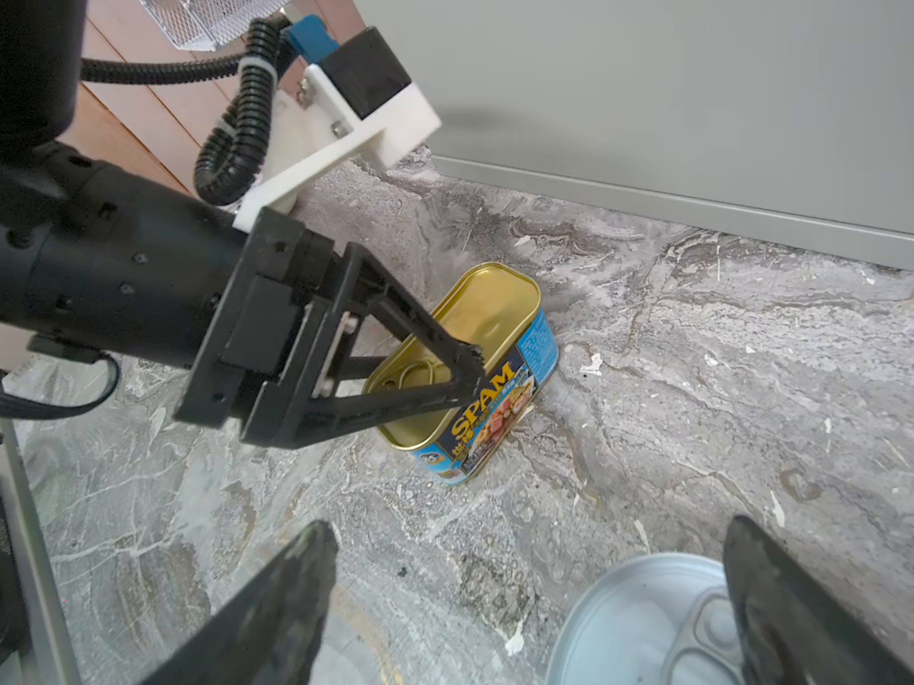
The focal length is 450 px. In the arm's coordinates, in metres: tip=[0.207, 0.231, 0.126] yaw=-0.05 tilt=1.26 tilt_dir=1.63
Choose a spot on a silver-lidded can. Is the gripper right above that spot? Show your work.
Silver-lidded can: at (637, 623)
Where the gripper would land: (584, 601)
Gap right in the picture ≈ 0.015 m
Gap up in the picture ≈ -0.006 m
Picture right, in the arm's axes = (cos(yaw), sin(yaw)) = (cos(-0.05), sin(-0.05)) = (0.999, -0.050)
Picture up, in the arm's axes = (-sin(yaw), cos(yaw)) = (0.050, 0.999)
Move = gap right · picture right + gap up · picture up = 0.015 · (0.999, -0.050) + (-0.006) · (0.050, 0.999) = (0.015, -0.007) m
Goal = tip + move = (0.207, 0.231) + (0.015, -0.007) = (0.222, 0.224) m
Length of the move = √(0.015² + (-0.007)²) = 0.017 m
Lined up (within 0.02 m)? 0.017 < 0.02, so yes
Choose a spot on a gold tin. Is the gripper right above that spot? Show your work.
Gold tin: at (490, 317)
Where the gripper would land: (584, 601)
Gap right in the picture ≈ -0.035 m
Gap up in the picture ≈ 0.114 m
Picture right, in the arm's axes = (cos(yaw), sin(yaw)) = (cos(-0.05), sin(-0.05)) = (0.999, -0.050)
Picture up, in the arm's axes = (-sin(yaw), cos(yaw)) = (0.050, 0.999)
Move = gap right · picture right + gap up · picture up = -0.035 · (0.999, -0.050) + 0.114 · (0.050, 0.999) = (-0.029, 0.116) m
Goal = tip + move = (0.207, 0.231) + (-0.029, 0.116) = (0.178, 0.347) m
Length of the move = √((-0.029)² + 0.116²) = 0.120 m
Lined up (within 0.02 m)? 0.120 ≥ 0.02, so no
